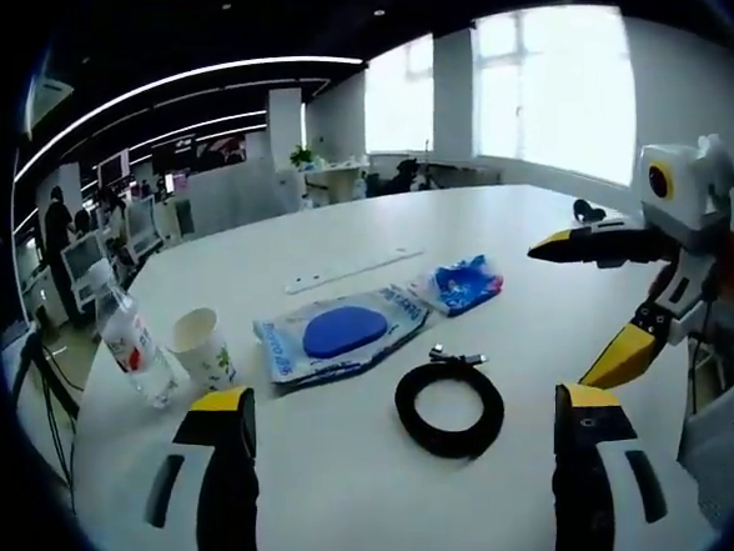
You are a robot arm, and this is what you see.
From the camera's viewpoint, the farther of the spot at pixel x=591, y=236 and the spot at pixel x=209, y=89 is the spot at pixel x=209, y=89.
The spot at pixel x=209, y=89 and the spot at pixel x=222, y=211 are 438.4 cm apart.
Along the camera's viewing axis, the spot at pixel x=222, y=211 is 104.5 cm out.
